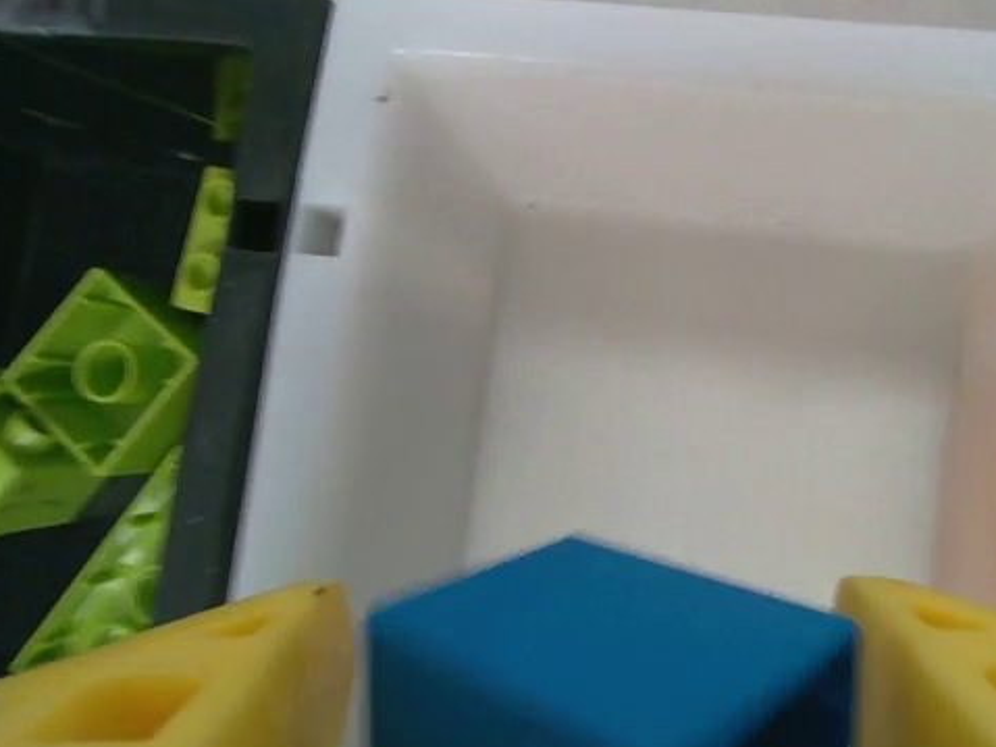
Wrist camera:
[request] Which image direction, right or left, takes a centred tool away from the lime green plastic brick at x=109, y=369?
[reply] Right
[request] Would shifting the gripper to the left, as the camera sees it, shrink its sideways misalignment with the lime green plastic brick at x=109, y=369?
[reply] Yes
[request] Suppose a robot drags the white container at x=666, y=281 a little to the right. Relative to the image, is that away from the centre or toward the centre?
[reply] Away from the centre
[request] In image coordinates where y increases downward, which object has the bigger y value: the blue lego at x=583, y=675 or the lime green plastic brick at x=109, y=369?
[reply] The blue lego
